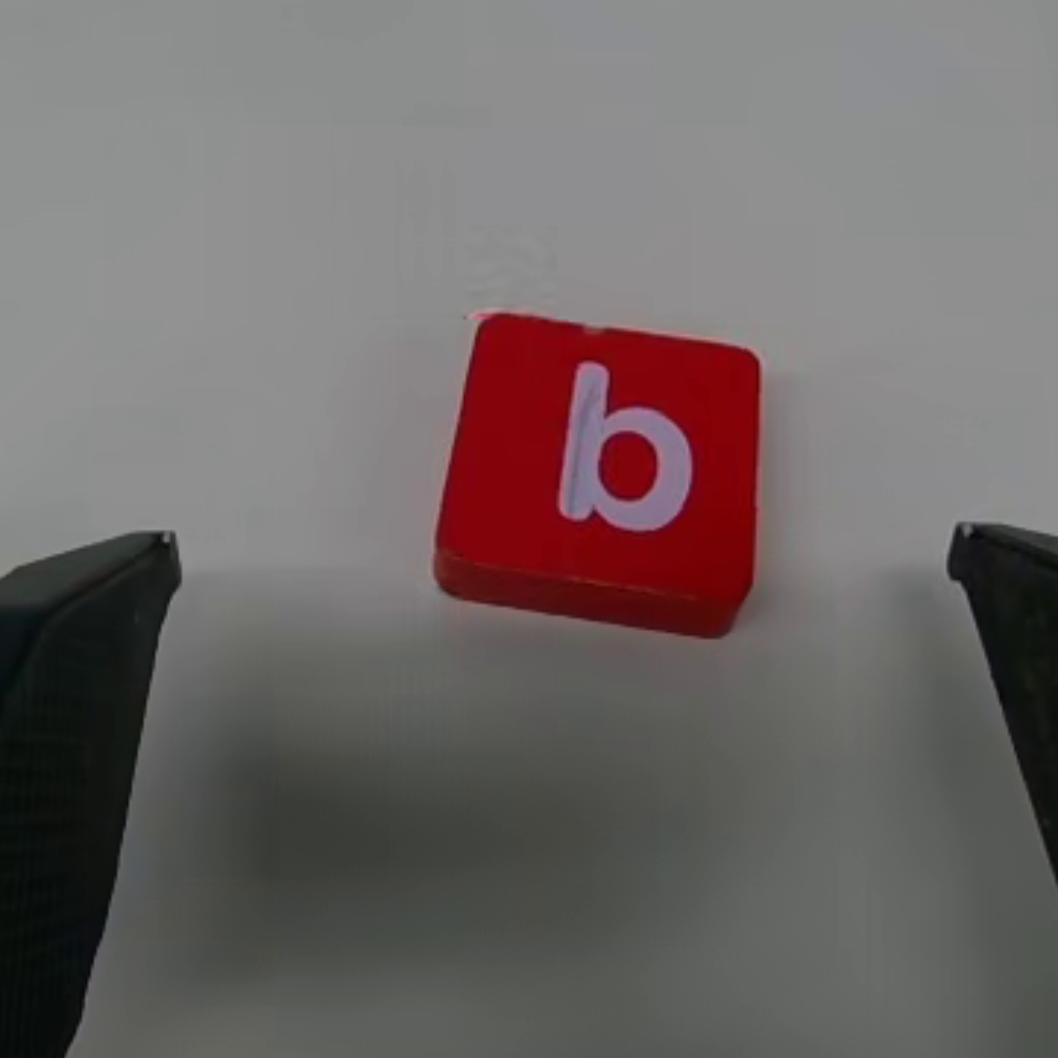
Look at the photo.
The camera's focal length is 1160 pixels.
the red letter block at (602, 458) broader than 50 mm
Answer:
nope
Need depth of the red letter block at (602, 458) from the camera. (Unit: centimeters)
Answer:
about 12.0 cm
